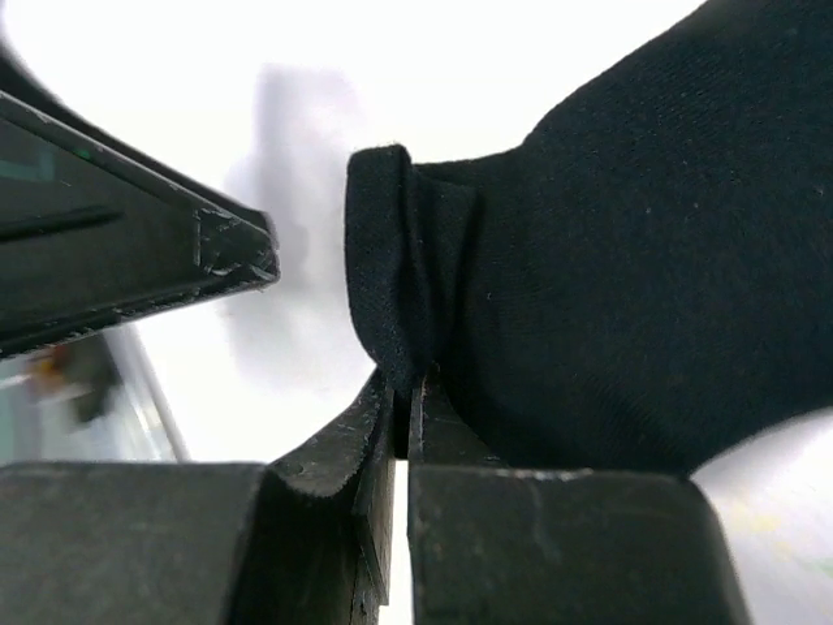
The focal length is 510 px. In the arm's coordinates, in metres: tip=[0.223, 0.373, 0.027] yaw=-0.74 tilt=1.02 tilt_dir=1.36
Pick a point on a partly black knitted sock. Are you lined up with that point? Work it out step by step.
Partly black knitted sock: pixel (612, 283)
Where the gripper would land if it went straight down: (428, 369)
Gap right in the picture ≈ 0.056 m
Gap up in the picture ≈ 0.026 m
Picture right, in the arm's axes = (cos(yaw), sin(yaw)) = (cos(-0.74), sin(-0.74)) = (0.738, -0.674)
Picture up, in the arm's axes = (-sin(yaw), cos(yaw)) = (0.674, 0.738)
Move = gap right × picture right + gap up × picture up = 0.056 × (0.738, -0.674) + 0.026 × (0.674, 0.738) = (0.059, -0.019) m
Target = tip + move = (0.223, 0.373) + (0.059, -0.019) = (0.282, 0.354) m
Length of the move = √(0.059² + (-0.019)²) = 0.062 m
Lined up (within 0.02 m)? 0.062 ≥ 0.02, so no
